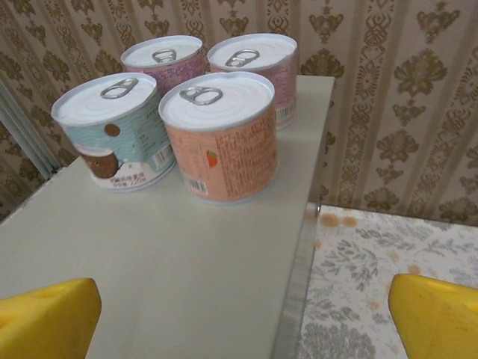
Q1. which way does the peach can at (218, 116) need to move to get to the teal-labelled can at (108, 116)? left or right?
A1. Left.

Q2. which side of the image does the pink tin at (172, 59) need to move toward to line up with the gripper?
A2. Right.

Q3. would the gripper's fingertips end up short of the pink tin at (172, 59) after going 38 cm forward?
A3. No.

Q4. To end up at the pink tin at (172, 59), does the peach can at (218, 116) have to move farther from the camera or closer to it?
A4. Farther.

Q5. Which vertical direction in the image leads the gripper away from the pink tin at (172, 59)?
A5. Down.

